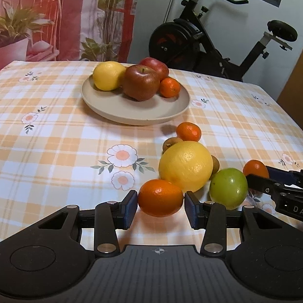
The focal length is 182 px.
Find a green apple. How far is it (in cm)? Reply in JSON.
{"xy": [228, 188], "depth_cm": 17.8}
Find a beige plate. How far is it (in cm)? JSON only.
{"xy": [137, 109], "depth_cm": 29.9}
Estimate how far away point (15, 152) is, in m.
0.193
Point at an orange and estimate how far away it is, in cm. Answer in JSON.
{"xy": [160, 197], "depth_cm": 14.2}
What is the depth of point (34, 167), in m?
0.188
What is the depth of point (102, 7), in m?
0.612
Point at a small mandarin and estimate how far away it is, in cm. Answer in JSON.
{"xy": [170, 87], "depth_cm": 32.3}
